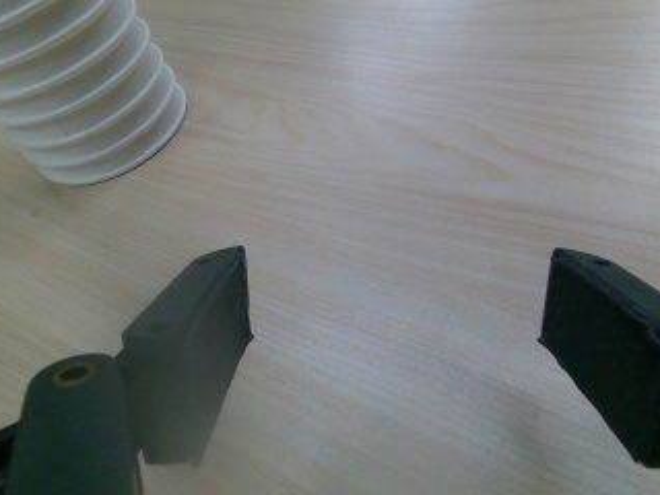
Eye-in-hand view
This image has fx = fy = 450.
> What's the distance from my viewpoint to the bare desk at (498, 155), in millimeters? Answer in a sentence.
The range from the camera to the bare desk at (498, 155) is 183 millimeters.
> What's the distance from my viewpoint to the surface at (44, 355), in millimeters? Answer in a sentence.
The range from the camera to the surface at (44, 355) is 176 millimeters.
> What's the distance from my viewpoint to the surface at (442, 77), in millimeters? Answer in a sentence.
The range from the camera to the surface at (442, 77) is 221 millimeters.
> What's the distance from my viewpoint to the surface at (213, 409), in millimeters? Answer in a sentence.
The range from the camera to the surface at (213, 409) is 83 millimeters.
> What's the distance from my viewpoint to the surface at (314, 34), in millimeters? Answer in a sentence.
The range from the camera to the surface at (314, 34) is 273 millimeters.
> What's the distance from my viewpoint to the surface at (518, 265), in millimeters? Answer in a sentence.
The range from the camera to the surface at (518, 265) is 152 millimeters.
